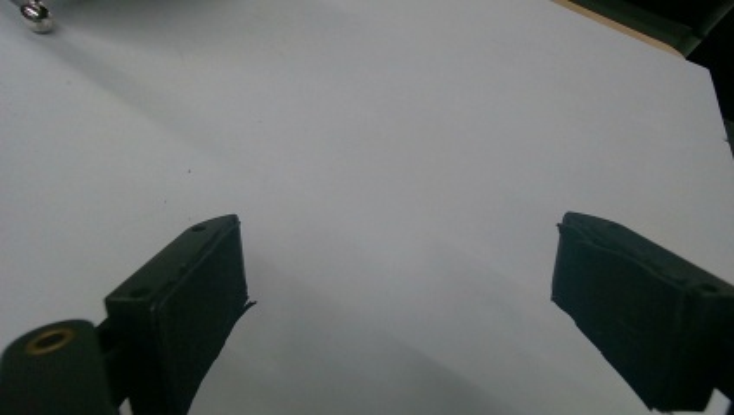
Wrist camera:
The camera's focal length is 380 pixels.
point (672, 263) distance to camera	6.8 cm
point (189, 172) distance from viewpoint	14.5 cm
point (168, 279) z distance from camera	6.4 cm
point (59, 331) depth value	5.9 cm
camera-to-point (255, 265) distance	12.8 cm
